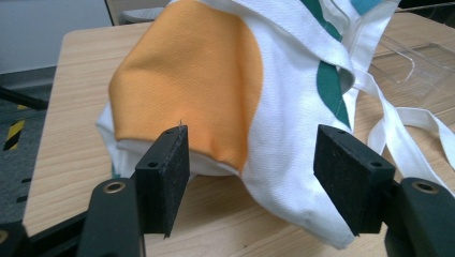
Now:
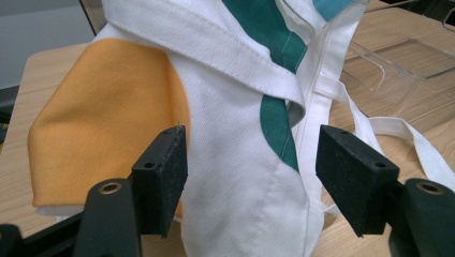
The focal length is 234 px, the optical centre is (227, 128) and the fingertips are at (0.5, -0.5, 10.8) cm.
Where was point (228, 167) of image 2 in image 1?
[290, 118]
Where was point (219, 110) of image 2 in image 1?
[285, 69]
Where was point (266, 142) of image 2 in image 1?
[322, 102]
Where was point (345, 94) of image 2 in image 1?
[373, 85]
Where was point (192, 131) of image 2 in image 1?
[264, 81]
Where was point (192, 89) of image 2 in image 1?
[265, 46]
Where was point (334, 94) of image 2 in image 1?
[361, 85]
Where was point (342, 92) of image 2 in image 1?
[370, 83]
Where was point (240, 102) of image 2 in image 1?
[300, 66]
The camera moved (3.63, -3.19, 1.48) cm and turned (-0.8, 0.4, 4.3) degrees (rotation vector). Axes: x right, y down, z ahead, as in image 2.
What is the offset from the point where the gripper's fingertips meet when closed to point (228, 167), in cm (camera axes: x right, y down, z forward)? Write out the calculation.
In image 1: (290, 118)
Lens distortion: small
Corrected for the turn = (290, 118) rotated by (0.8, -0.4, -4.3) degrees = (287, 110)
Disparity in x = 287 - 228 = 59 px
Pixels from centre = 287 - 227 = 60 px
Depth = (focal length * move right - pixels from centre * move ahead) / disparity = (234 * 3.63 - 60 * 1.48) / 59 = (849.42 - 88.8) / 59 = 760.62 / 59 = 12.9 cm
Right of the camera = (x - centre x) * depth / focal length = (228 - 227) * 12.9 / 234 = 0.1 cm
Down from the camera = (y - centre y) * depth / focal length = (167 - 128) * 12.9 / 234 = 2.1 cm
From the fingertips = (right, down, depth) - fingertips = (0.1, 2.1, 12.9) - (0.5, -0.5, 10.8) = (-0.4, 2.6, 2.1) cm
Is that point where the fingertips would close? no
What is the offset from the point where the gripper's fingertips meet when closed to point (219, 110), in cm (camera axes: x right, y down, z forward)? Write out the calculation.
In image 1: (285, 69)
Lens distortion: small
Corrected for the turn = (285, 69) rotated by (0.8, -0.4, -4.3) degrees = (279, 61)
Disparity in x = 279 - 219 = 60 px
Pixels from centre = 279 - 227 = 52 px
Depth = (focal length * move right - pixels from centre * move ahead) / disparity = (234 * 3.63 - 52 * 1.48) / 60 = (849.42 - 76.96) / 60 = 772.46 / 60 = 12.9 cm
Right of the camera = (x - centre x) * depth / focal length = (219 - 227) * 12.9 / 234 = -0.4 cm
Down from the camera = (y - centre y) * depth / focal length = (110 - 128) * 12.9 / 234 = -1.0 cm
From the fingertips = (right, down, depth) - fingertips = (-0.4, -1.0, 12.9) - (0.5, -0.5, 10.8) = (-0.9, -0.5, 2.1) cm
Is that point where the fingertips would close? no
